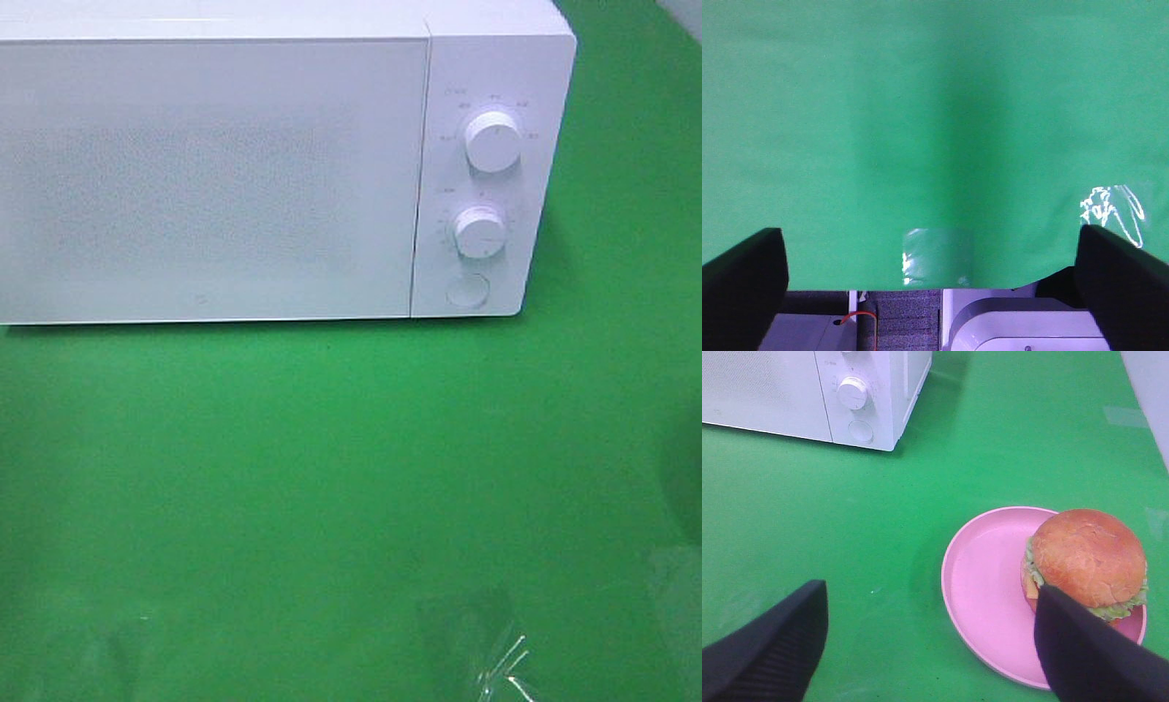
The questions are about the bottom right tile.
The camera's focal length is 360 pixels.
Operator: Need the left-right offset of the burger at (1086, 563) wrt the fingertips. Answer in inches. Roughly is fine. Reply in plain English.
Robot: The TCP must translate sideways to align with the burger at (1086, 563), by 5in right.
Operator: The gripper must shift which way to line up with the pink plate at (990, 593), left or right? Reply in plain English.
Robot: To grasp the pink plate at (990, 593), the jaws have to slide right.
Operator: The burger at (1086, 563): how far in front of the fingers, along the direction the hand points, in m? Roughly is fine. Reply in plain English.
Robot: Ignoring sideways offset, the burger at (1086, 563) is ahead of the fingertips along the gripper's axis by 0.15m.
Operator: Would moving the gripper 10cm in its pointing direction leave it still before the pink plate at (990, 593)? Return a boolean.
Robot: True
